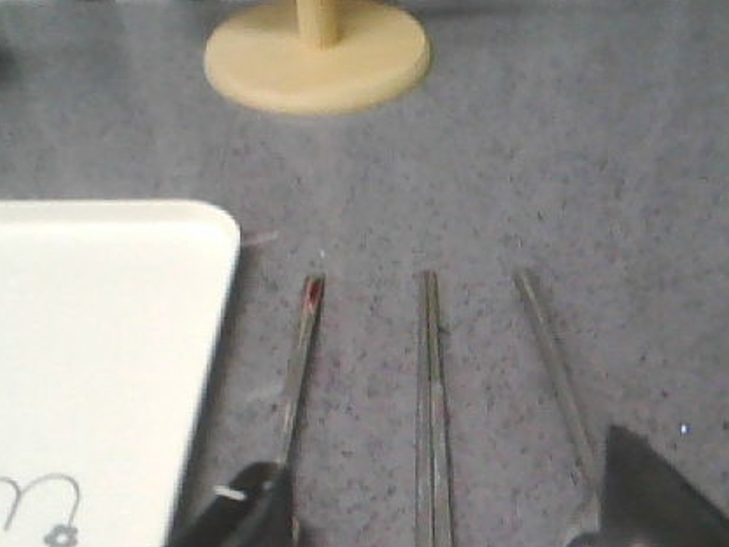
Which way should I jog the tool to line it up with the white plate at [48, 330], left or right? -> Left.
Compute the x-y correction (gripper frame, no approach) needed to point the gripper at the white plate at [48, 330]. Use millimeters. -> Go 176 mm to the left and 84 mm down.
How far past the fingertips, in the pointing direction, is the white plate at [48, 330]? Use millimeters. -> About 254 mm along the axis.
